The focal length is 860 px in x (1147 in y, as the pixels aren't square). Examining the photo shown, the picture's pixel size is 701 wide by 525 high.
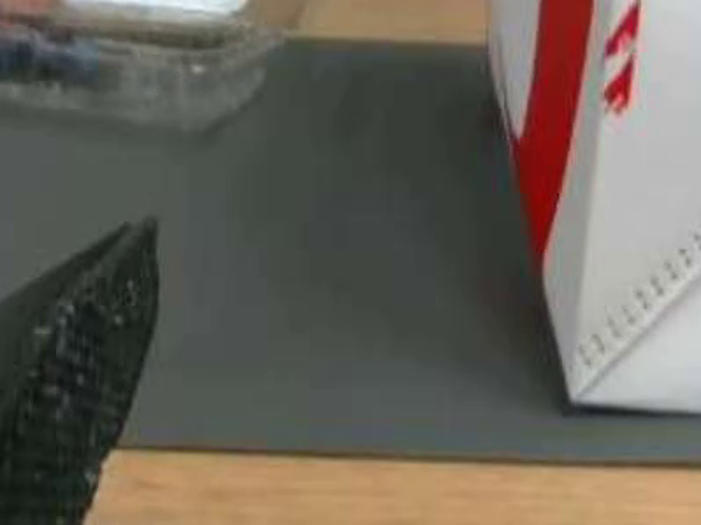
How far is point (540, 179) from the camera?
0.262 metres

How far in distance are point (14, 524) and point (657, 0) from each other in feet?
0.556

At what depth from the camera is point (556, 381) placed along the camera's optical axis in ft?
0.820

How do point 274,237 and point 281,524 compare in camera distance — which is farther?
point 274,237

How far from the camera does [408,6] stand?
2.264ft

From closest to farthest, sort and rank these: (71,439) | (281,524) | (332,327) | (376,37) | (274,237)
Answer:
(71,439) → (281,524) → (332,327) → (274,237) → (376,37)

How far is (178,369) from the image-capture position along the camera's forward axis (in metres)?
0.267

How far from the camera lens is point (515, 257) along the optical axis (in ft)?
1.053

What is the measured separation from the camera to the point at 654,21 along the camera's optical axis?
200mm

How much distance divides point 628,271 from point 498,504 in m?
0.058

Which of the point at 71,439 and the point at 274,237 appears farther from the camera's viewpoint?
the point at 274,237

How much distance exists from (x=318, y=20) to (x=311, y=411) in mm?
439

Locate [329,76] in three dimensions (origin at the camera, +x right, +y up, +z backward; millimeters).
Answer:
(-13, 88, -525)

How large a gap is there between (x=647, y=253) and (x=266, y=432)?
4.32 inches

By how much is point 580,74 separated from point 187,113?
0.255m

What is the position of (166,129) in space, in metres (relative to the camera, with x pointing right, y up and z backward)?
(-0.093, 0.052, -0.440)

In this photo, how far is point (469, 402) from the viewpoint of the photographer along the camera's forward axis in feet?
0.796

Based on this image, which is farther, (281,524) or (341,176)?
(341,176)

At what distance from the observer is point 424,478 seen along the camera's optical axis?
0.219m

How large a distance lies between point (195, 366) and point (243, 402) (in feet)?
0.086

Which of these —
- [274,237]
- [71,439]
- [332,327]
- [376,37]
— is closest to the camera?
[71,439]

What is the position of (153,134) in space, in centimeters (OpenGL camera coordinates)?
(-9.8, 4.9, -43.1)

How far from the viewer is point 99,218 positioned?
353 millimetres
